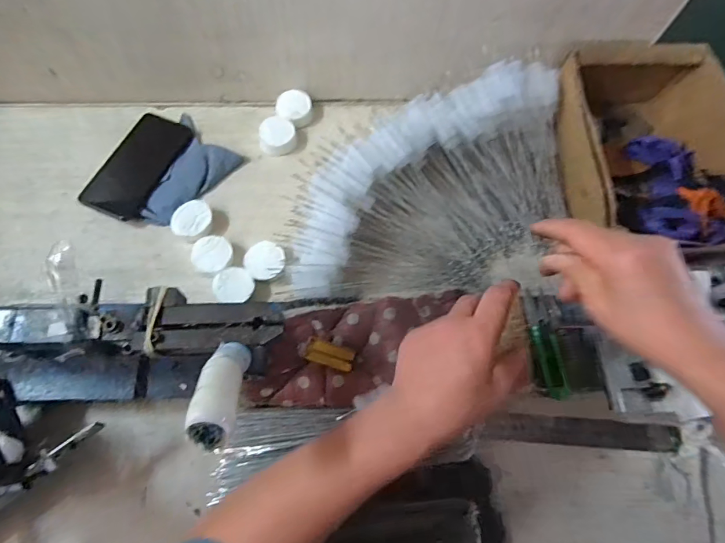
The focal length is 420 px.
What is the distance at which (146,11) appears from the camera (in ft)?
1.527

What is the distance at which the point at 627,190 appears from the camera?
60.1cm

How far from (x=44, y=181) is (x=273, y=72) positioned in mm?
332

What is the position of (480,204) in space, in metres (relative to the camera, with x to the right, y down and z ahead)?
(0.143, -0.083, 0.536)

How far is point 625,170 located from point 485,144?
0.730 feet

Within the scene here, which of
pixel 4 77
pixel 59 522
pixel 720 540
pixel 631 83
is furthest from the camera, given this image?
pixel 631 83

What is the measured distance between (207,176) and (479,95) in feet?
1.147

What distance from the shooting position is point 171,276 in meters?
0.498

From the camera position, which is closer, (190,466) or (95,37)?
(190,466)

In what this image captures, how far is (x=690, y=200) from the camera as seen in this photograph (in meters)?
0.533

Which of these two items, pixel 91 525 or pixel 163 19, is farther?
pixel 163 19

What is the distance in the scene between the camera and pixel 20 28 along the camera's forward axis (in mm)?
473

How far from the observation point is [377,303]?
17.13 inches

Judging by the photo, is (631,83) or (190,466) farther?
(631,83)

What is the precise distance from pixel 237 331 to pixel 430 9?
0.425m

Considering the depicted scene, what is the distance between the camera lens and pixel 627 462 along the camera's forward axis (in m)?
0.477

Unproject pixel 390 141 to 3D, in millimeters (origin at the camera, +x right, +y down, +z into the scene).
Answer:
(30, -148, 485)

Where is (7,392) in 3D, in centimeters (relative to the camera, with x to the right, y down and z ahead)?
(-34.2, 11.7, 37.4)

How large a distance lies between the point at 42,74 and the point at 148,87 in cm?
13.4

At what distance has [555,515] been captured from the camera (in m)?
0.453

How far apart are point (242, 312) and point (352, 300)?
16.0cm

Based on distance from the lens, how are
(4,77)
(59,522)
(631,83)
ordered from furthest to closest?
(631,83), (4,77), (59,522)

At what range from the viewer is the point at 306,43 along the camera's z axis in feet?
1.713
